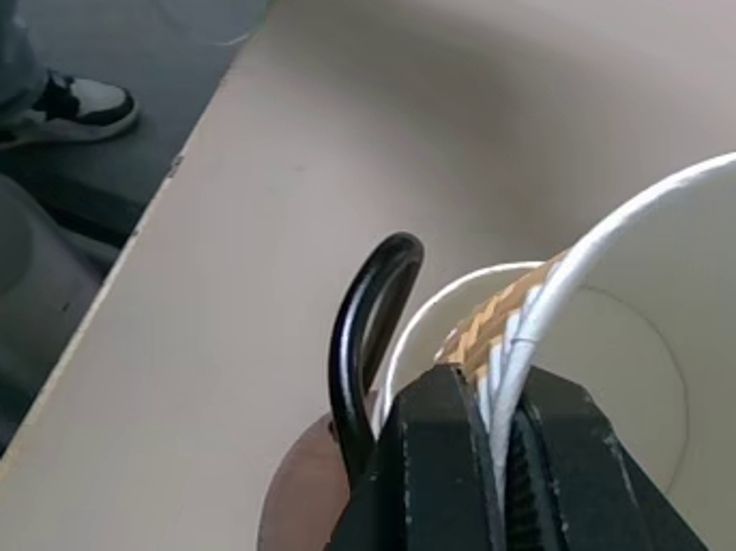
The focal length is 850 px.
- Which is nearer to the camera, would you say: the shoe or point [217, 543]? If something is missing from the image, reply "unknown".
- That would be point [217, 543].
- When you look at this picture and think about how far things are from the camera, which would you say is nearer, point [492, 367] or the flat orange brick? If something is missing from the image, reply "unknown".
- unknown
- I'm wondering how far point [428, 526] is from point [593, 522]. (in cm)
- roughly 1.3 centimetres
